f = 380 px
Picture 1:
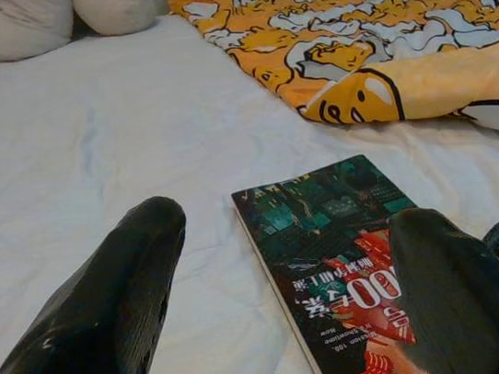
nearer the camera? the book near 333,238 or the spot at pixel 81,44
the book near 333,238
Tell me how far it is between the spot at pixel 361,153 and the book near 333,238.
~14.2cm
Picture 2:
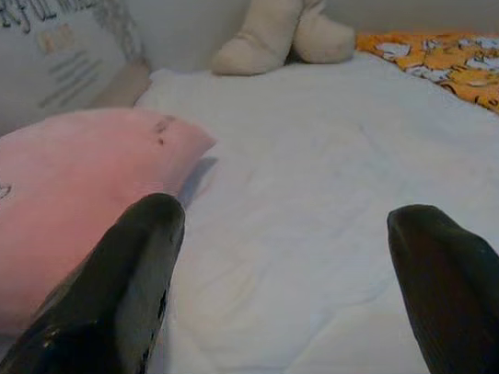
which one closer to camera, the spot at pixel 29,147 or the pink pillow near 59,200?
the pink pillow near 59,200
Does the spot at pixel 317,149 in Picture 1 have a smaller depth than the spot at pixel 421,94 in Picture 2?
yes
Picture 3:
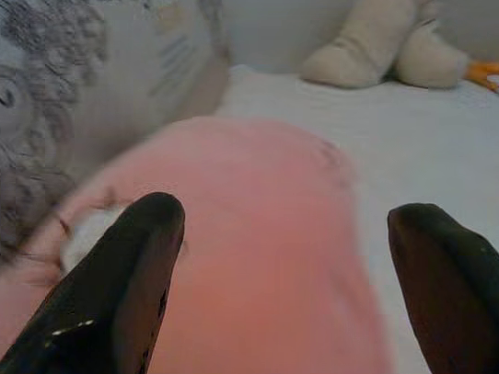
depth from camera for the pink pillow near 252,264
~21.2cm
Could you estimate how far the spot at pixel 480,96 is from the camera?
~99.2cm
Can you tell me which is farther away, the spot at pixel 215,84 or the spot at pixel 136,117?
the spot at pixel 215,84
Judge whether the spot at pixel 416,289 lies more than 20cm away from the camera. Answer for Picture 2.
no
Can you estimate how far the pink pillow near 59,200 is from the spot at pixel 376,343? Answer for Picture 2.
~29.8cm
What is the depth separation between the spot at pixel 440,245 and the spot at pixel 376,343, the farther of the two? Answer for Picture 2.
~24.2cm
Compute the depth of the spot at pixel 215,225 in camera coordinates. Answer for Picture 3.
~23.0cm
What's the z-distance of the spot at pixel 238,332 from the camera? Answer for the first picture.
~25.1cm
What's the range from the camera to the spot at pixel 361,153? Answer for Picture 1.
~40.1cm
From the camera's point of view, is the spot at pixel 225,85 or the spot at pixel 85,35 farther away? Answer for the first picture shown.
the spot at pixel 85,35
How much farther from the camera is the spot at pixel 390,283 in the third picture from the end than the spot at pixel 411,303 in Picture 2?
16.5cm
